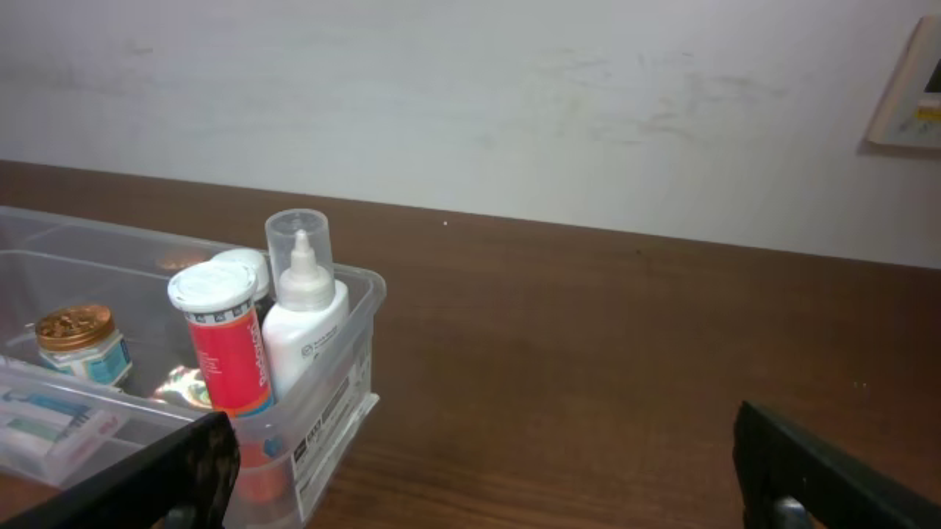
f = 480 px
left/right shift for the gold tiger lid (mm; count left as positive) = +254
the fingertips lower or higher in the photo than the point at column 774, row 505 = higher
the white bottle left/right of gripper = left
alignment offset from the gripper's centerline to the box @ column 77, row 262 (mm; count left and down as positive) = (+277, +67)
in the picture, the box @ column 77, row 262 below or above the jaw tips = above
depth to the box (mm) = 334
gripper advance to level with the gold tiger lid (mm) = 189
